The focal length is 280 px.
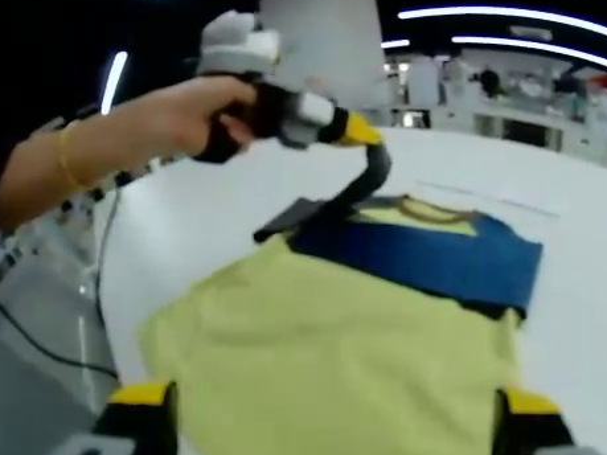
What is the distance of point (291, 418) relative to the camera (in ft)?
0.54

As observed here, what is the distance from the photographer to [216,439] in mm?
154

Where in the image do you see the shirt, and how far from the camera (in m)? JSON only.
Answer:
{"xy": [357, 380], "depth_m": 0.183}

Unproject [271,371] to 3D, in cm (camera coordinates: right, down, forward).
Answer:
(-2.8, 11.7, 20.7)

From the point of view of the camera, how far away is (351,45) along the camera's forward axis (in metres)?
2.56

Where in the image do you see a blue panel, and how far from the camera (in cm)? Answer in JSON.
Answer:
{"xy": [423, 254], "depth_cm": 29.9}

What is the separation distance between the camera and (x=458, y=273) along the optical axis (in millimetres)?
256

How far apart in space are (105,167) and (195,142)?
7.2cm

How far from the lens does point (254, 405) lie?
179 millimetres

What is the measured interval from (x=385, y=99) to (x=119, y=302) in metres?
2.67

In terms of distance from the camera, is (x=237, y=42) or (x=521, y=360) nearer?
(x=521, y=360)

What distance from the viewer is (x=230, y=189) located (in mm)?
706

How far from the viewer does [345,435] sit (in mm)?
145

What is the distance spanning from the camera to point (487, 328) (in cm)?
19.0

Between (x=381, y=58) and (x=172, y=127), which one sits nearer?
(x=172, y=127)

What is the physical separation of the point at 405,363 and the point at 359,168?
0.54 metres

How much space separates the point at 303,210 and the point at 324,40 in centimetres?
282.1

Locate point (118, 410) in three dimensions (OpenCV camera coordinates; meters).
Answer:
(-0.067, 0.060, 0.065)

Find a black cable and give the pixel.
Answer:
(36, 343)

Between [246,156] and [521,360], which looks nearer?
[521,360]
